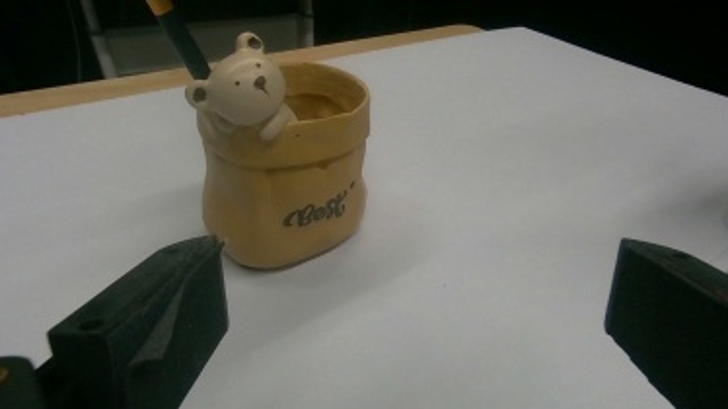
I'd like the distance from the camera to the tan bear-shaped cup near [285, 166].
Approximately 17.5 centimeters
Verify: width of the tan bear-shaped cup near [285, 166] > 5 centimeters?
Yes
